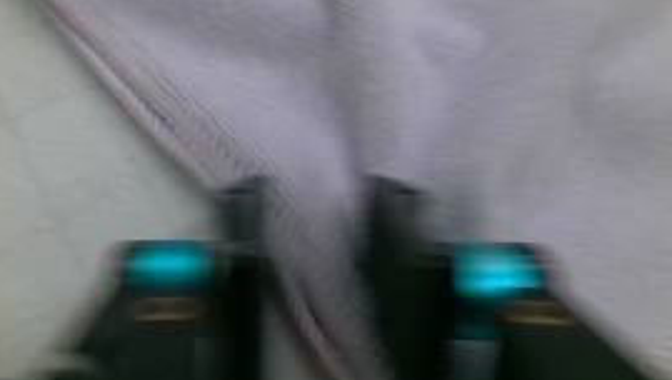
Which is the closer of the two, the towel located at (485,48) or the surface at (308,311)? The surface at (308,311).
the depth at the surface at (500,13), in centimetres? 15.7 cm.
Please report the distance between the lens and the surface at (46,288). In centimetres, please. 9.5 cm.
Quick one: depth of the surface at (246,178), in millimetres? 95 mm.
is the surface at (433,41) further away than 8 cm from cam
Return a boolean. True
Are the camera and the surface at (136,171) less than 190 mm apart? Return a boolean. True
